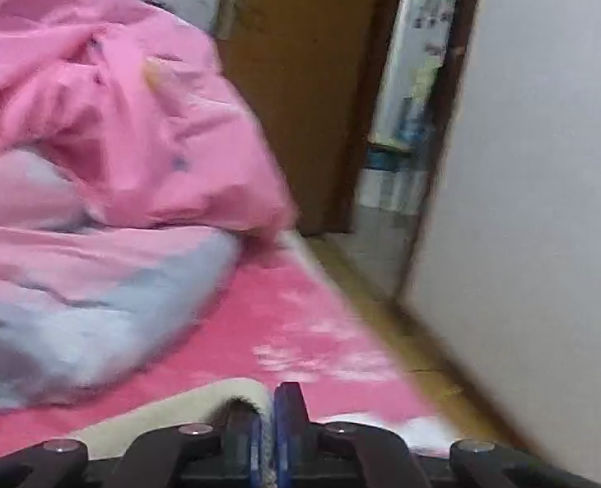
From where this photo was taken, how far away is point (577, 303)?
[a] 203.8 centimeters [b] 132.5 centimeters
b

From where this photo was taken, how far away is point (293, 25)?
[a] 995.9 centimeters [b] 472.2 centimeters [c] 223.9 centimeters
c

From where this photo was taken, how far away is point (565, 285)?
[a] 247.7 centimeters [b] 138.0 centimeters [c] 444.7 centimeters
b

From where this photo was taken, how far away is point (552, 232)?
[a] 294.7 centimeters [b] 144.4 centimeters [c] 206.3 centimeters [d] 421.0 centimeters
b

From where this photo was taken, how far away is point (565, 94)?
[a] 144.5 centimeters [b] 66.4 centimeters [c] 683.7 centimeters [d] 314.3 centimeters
a

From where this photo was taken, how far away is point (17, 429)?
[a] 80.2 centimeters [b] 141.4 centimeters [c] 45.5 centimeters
c

